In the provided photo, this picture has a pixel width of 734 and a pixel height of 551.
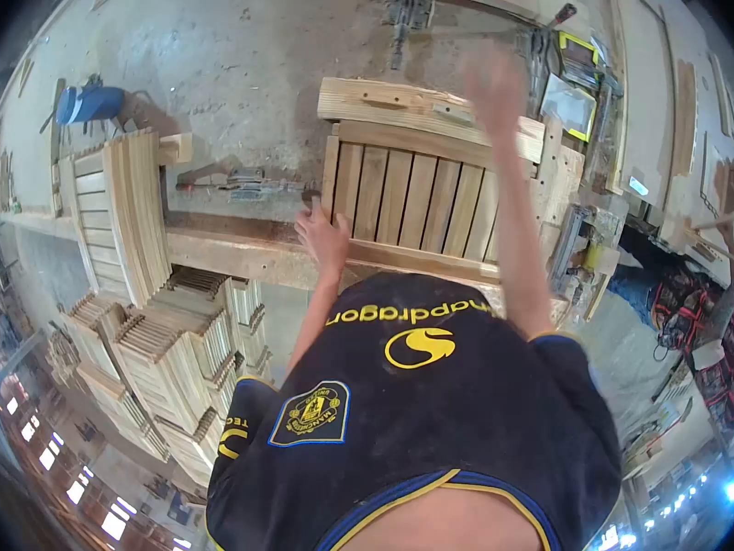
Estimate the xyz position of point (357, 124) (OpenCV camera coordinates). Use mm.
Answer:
(-20, -307, 516)

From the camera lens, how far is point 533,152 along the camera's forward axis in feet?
1.594

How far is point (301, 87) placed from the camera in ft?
1.693

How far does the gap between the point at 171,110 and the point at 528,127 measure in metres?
0.885

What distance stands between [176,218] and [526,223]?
0.849 metres

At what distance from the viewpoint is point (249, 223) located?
672 millimetres

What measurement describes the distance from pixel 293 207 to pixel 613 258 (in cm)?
83.1

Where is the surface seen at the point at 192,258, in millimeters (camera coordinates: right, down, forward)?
(-489, -48, 681)

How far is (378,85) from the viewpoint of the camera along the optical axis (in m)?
0.476

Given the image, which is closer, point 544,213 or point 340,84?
point 340,84

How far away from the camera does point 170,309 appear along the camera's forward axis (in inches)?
37.18

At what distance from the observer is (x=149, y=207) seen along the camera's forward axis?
55.3 cm

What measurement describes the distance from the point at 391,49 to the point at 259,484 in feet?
2.386

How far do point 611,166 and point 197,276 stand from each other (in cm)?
160.0

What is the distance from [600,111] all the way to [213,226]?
104.5 cm

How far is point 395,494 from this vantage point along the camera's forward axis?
0.134m

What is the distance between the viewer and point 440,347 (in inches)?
10.71

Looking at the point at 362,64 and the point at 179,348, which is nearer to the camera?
the point at 362,64

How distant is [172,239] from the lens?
652mm

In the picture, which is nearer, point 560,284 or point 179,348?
point 560,284

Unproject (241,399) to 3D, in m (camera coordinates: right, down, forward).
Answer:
(-0.147, 0.145, 0.284)
